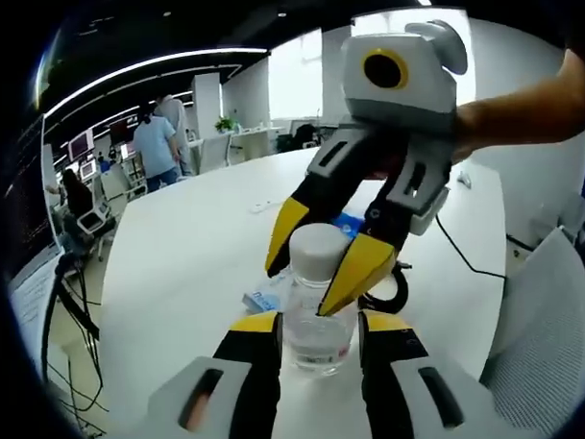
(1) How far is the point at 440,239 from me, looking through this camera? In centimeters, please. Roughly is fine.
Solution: 37 centimeters.
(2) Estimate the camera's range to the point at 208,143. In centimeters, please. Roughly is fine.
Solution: 169 centimeters.
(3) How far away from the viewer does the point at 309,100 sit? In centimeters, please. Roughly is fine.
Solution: 335 centimeters.
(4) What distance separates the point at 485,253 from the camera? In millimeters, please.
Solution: 299 millimeters.
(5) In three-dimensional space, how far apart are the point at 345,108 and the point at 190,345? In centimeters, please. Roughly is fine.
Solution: 333 centimeters.
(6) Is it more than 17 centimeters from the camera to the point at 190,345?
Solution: Yes.
